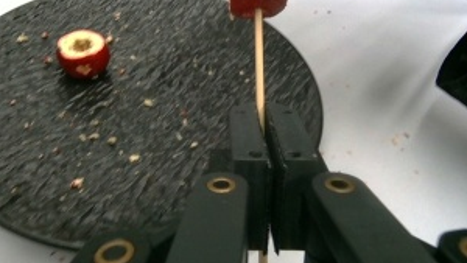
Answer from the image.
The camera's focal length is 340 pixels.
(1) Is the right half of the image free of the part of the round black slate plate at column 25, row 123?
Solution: yes
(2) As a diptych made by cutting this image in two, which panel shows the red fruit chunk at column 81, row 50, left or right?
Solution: left
